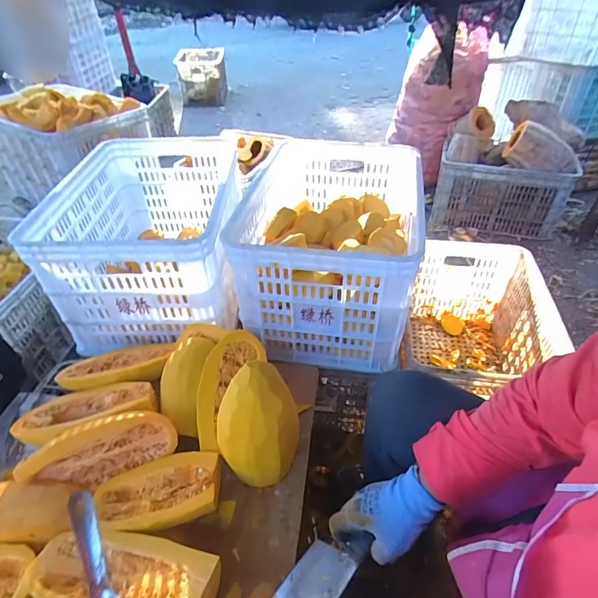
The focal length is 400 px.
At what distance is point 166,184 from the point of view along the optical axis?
117.1 cm

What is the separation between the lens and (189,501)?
1.831 feet

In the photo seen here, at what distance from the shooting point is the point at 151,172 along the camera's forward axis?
1.145 meters

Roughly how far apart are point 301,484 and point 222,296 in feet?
1.345

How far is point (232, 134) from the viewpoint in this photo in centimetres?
207.0

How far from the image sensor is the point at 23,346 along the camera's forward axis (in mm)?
1091

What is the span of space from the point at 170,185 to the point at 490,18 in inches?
53.61

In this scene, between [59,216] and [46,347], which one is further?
[46,347]

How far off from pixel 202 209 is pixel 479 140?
1238 millimetres

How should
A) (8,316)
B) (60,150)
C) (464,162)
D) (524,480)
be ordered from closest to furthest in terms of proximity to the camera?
(524,480) < (8,316) < (60,150) < (464,162)

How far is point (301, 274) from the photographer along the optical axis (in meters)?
0.734

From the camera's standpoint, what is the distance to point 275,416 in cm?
54.6

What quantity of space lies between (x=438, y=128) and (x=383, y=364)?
5.138ft

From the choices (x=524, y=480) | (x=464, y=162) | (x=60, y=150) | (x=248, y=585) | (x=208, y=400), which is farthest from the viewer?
(x=464, y=162)

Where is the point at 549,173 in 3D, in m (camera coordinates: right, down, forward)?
(1.017, -0.500, 1.654)

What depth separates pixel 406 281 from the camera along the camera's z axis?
0.688 meters

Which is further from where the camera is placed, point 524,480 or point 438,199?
point 438,199

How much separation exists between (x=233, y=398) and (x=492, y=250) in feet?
3.192

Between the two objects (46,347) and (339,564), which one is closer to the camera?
(339,564)

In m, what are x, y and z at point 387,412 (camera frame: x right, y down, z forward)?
(0.134, 0.172, 0.580)

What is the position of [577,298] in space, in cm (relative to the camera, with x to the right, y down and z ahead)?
(103.2, 0.3, 145.4)

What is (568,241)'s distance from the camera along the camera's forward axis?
1.732m

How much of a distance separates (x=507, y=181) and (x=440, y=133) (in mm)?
460
